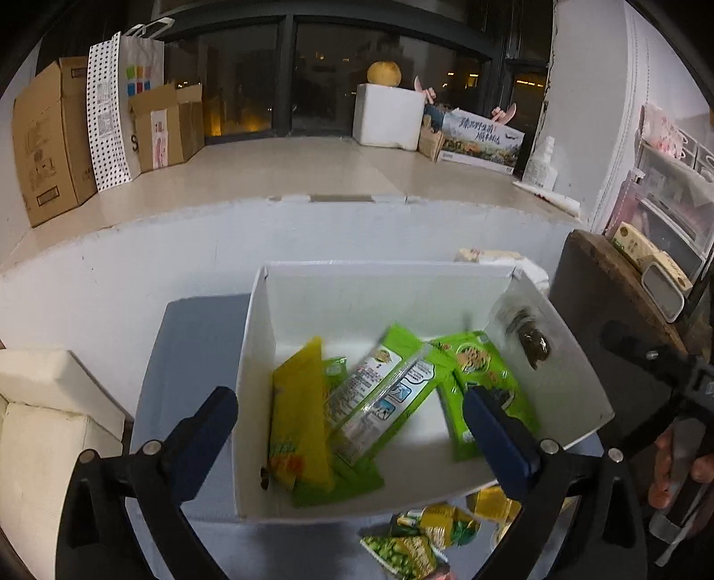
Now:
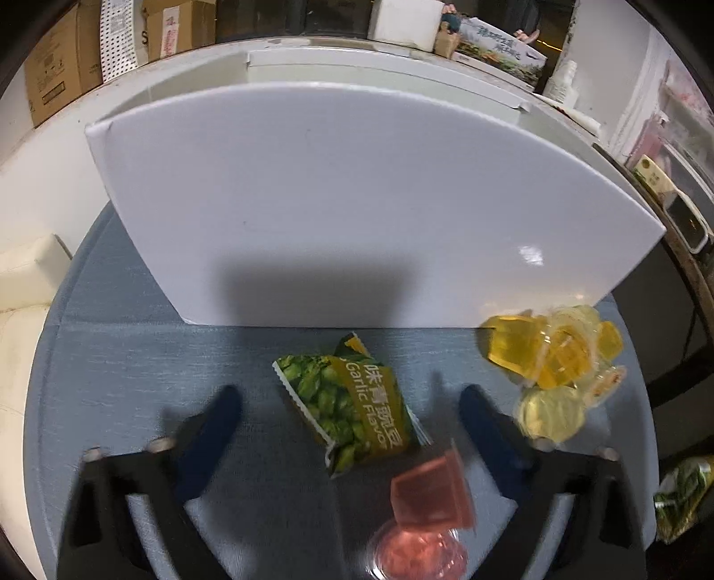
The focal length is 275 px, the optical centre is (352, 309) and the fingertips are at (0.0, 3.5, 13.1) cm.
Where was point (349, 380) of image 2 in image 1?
[407, 550]
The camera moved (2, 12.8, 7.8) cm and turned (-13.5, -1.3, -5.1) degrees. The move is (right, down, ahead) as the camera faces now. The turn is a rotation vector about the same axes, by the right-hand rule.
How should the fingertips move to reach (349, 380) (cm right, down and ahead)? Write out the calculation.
Match in image 1: (407, 550)
Lens distortion: too large to triangulate
Depth ≈ 11.3 cm
Right of the camera = (x - centre x) · depth / focal length = (349 - 352) · 11.3 / 275 = -0.1 cm
Down from the camera = (y - centre y) · depth / focal length = (380 - 309) · 11.3 / 275 = 2.9 cm
From the fingertips = (right, down, depth) - fingertips = (-0.1, 2.9, 11.3) - (0.0, 3.5, 13.1) = (-0.1, -0.6, -1.8) cm
Between the fingers? yes
